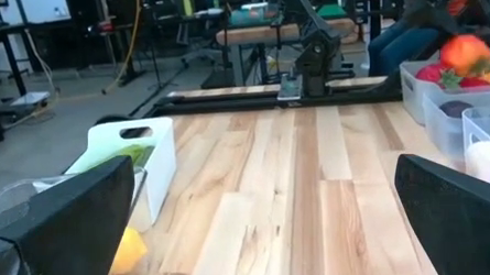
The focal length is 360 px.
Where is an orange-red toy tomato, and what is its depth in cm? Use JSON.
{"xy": [467, 54], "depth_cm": 57.8}
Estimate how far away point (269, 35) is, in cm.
220.8
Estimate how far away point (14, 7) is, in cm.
390.4
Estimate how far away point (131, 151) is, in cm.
56.6
